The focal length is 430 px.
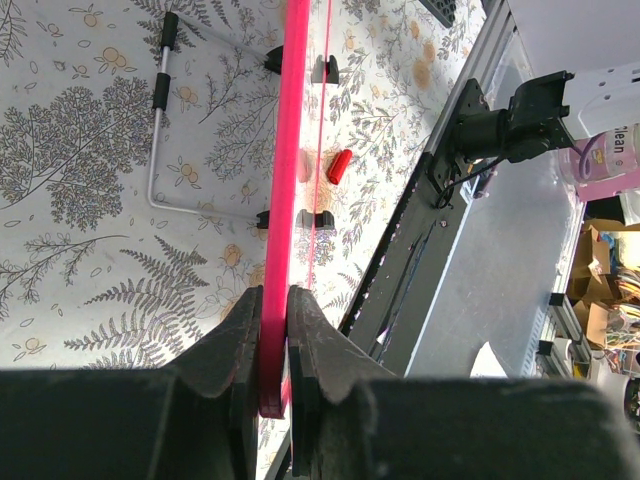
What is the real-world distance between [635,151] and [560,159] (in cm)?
12.8

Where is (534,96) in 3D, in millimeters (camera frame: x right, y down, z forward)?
(254, -171, 532)

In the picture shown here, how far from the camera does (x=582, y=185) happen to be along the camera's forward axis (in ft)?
3.265

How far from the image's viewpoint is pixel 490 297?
71.7 cm

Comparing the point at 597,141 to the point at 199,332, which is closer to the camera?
the point at 199,332

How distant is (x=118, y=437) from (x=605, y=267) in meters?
3.279

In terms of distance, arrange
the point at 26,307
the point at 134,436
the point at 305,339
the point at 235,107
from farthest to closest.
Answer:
1. the point at 235,107
2. the point at 26,307
3. the point at 305,339
4. the point at 134,436

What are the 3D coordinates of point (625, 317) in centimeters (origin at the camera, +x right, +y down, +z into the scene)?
(175.9, 45.0, 260.7)

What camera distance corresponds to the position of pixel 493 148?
0.593 meters

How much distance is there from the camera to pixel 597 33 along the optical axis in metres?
0.767

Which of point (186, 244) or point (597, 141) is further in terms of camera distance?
point (597, 141)

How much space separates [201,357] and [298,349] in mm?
20

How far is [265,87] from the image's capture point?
15.34 inches

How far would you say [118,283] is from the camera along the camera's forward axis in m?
0.295

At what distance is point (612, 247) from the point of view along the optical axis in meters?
2.809

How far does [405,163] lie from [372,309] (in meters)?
0.188

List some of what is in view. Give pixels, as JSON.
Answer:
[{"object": "metal wire stand", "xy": [156, 125]}]

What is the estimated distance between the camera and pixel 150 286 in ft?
1.023
